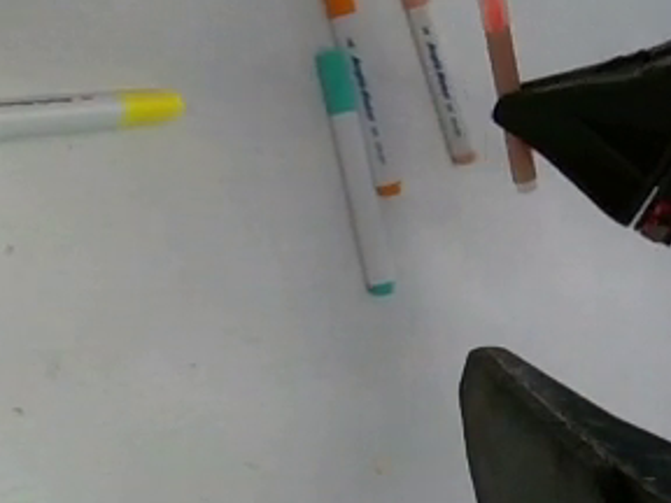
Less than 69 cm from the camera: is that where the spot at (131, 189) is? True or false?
True
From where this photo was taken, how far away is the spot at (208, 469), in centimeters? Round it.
That's 37 cm.
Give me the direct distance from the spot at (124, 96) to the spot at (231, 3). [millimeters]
79 mm or so.
